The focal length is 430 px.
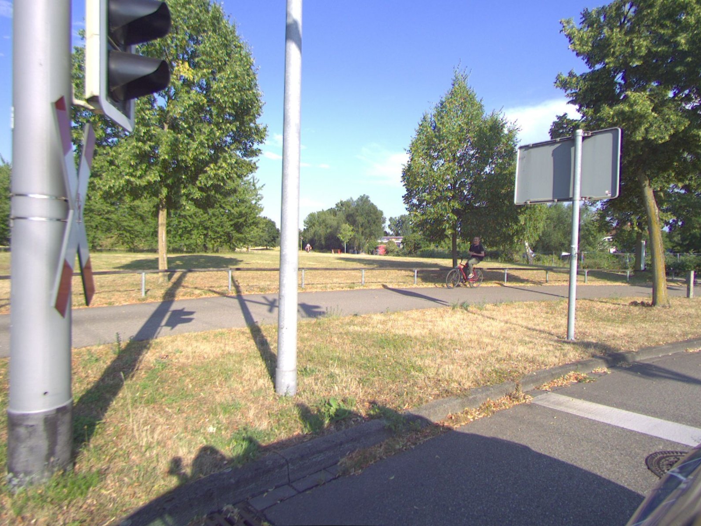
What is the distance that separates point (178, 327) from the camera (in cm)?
758

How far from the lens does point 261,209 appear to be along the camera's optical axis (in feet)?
139

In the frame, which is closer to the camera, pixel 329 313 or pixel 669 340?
pixel 669 340

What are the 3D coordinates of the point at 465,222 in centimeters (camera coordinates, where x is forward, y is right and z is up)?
(1841, 482, 164)

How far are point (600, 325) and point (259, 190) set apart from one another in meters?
35.2

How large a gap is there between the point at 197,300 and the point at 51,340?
4.47 meters

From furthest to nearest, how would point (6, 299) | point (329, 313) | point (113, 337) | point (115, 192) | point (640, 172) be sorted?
point (115, 192) > point (640, 172) > point (6, 299) > point (329, 313) > point (113, 337)

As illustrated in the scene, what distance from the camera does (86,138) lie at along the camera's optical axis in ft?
10.3

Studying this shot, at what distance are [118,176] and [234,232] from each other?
28.4 meters

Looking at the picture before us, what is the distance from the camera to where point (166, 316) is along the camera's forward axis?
8674mm

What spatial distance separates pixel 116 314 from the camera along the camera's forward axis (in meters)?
8.75

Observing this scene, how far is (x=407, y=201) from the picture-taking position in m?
21.3

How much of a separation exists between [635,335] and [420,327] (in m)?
3.57

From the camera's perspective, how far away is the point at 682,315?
10.5m

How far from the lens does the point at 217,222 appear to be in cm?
3737

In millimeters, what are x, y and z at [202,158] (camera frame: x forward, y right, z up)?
(12420, -4294, 2909)

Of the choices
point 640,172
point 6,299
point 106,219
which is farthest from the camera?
point 106,219

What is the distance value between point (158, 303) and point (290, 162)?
7.49 m

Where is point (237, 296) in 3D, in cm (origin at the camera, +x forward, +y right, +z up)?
(1171, -307, -86)

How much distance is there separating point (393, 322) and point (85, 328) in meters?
5.46

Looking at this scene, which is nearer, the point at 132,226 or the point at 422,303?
the point at 422,303

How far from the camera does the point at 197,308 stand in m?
9.63

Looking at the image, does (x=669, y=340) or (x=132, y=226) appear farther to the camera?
(x=132, y=226)
